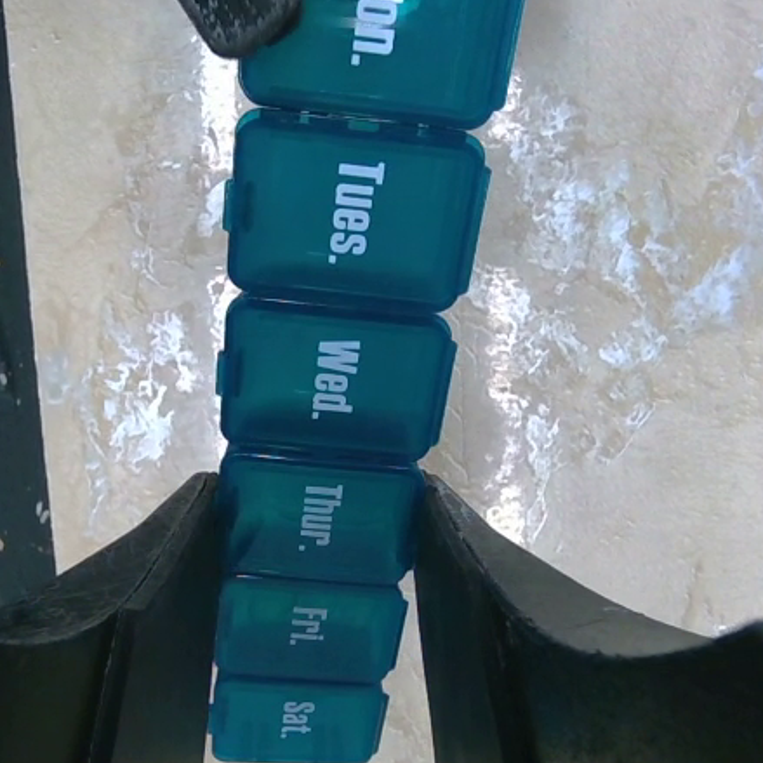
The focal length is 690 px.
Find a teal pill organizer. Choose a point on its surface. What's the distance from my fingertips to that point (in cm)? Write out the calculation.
Where the fingertips would meet: pixel (320, 489), depth ≈ 14.9 cm
Teal pill organizer: pixel (345, 209), depth ≈ 10.6 cm
Ahead = object depth - fingertip depth = 10.6 - 14.9 = -4.3 cm
Right of the fingertips ≈ 0.4 cm
Down from the fingertips ≈ -4.8 cm
Distance = √(ahead² + right² + down²) = √((-4.3)² + 0.4² + (-4.8)²) = 6.5 cm
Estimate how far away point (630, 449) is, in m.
0.234
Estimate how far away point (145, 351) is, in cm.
24.7
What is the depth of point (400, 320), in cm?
11.5
